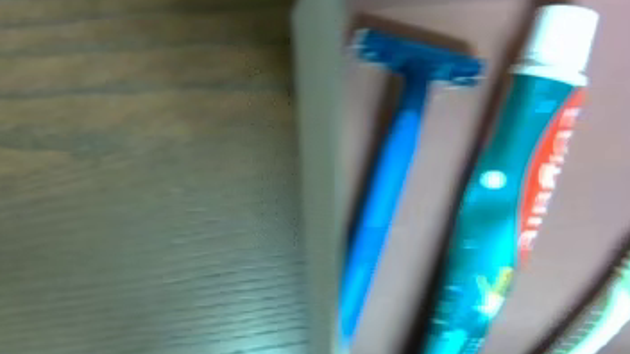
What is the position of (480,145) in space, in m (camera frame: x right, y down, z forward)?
(0.056, -0.010, 0.215)

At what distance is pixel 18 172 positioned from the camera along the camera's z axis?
0.650ft

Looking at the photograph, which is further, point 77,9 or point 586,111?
point 586,111

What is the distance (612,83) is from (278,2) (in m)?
0.117

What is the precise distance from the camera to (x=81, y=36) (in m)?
0.197

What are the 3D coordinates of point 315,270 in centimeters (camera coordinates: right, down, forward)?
(0.0, 3.4, 20.8)

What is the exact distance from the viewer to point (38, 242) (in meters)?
0.201

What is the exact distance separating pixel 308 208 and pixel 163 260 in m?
0.056

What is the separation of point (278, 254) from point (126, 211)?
0.189ft

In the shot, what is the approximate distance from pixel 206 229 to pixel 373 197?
0.060m

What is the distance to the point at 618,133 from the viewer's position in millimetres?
219

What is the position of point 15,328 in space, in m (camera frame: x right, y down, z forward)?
(-0.113, 0.057, 0.202)

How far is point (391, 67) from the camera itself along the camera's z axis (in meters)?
0.208

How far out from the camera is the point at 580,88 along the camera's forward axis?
0.698 feet

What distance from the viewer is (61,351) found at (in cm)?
20.5

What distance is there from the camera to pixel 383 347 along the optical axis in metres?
0.216

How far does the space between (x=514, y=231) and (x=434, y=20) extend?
0.076 meters

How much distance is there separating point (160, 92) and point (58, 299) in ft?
0.282

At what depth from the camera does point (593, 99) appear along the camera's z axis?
0.714ft
